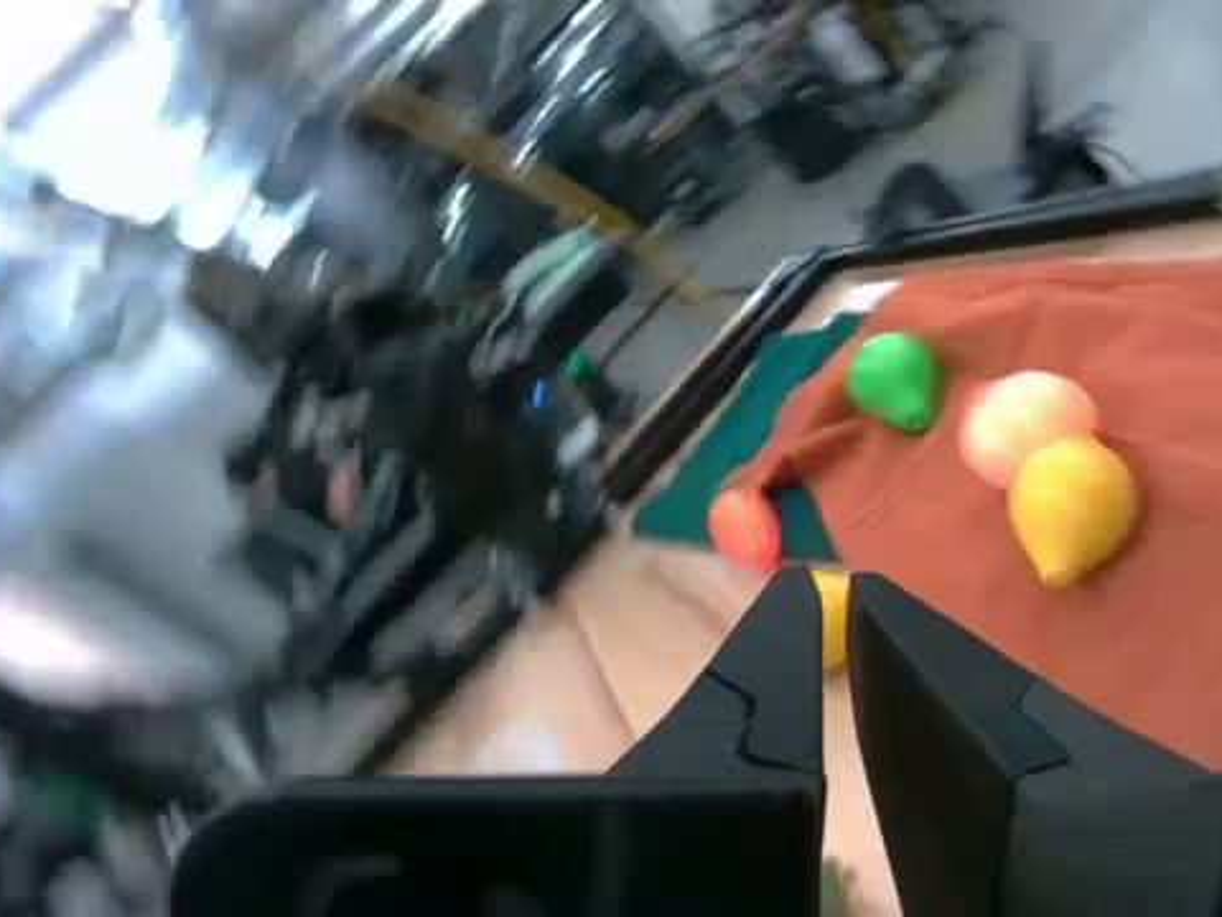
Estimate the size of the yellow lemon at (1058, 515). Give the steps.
Actual size ≈ 4.5 cm
Endpoints: (1017, 537), (1132, 476)
Size in pixels = √((1132 − 1017)² + (537 − 476)²) = 130 px
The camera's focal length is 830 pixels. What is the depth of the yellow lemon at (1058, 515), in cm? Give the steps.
Depth = focal length × actual size ÷ size in pixels = 830 × 4.5 ÷ 130 = 28.7 cm
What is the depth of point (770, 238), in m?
4.444
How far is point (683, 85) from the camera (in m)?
4.403
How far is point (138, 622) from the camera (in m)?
3.869
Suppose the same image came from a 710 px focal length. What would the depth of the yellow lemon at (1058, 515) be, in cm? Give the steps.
Depth = focal length × actual size ÷ size in pixels = 710 × 4.5 ÷ 130 = 24.6 cm
